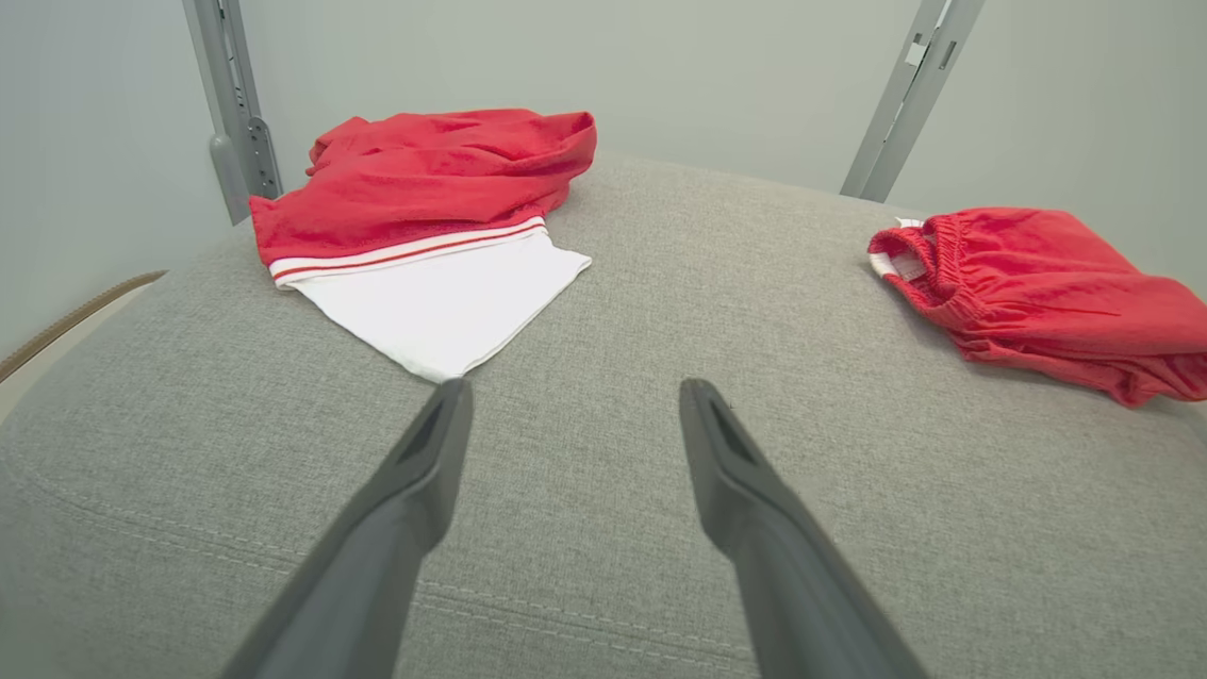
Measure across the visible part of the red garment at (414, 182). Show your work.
Real size ≈ 22.5 cm
Endpoints: (252, 213), (594, 150)
Apparent size = √((594 − 252)² + (213 − 150)²) = 348 px
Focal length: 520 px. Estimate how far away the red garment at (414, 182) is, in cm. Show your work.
Depth = focal length × real size / apparent size = 520 × 22.5 / 348 = 33.6 cm
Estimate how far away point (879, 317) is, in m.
0.317
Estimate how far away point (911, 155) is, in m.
0.769
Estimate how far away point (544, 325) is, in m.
0.282
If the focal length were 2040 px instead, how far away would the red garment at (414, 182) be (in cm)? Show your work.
Depth = focal length × real size / apparent size = 2040 × 22.5 / 348 = 131.9 cm
